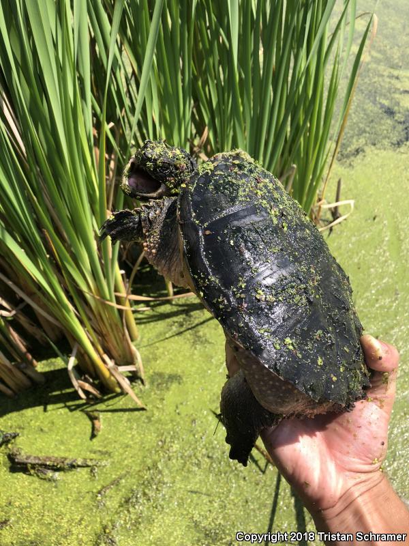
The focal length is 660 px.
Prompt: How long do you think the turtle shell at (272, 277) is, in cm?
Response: 23.0 centimetres

